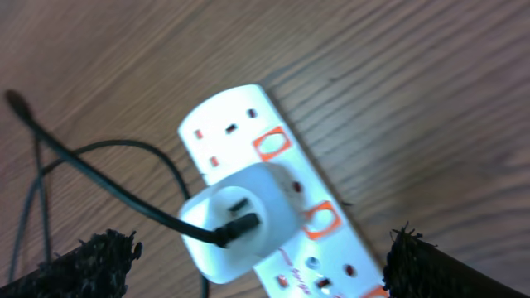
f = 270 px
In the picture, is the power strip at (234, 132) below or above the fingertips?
Above.

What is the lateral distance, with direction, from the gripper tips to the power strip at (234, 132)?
Left: 1.9 centimeters.

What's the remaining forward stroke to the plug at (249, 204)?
Roughly 3.8 centimeters.

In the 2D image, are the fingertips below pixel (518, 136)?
Yes.

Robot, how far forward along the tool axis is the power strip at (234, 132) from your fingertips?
Roughly 9.1 centimeters.

